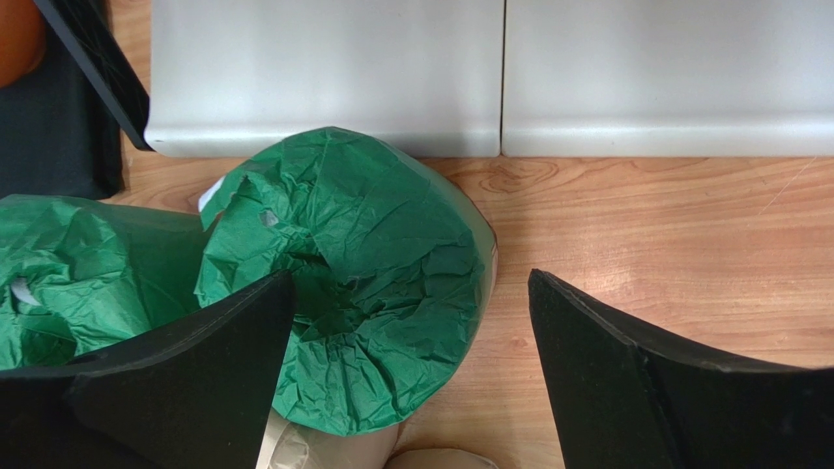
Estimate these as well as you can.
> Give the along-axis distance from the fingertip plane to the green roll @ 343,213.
0.012 metres
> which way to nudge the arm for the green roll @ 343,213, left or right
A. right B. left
B.
